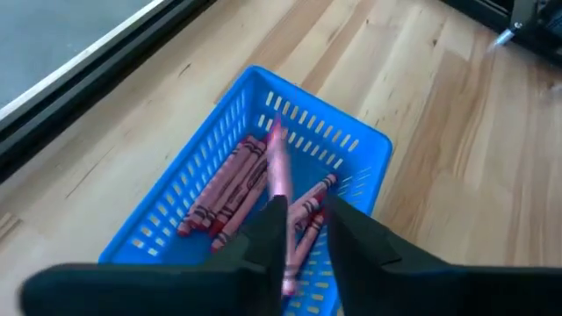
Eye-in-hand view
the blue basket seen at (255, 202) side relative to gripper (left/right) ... left
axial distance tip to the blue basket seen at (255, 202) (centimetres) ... 9.0
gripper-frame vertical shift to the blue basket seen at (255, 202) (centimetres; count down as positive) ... 4.5
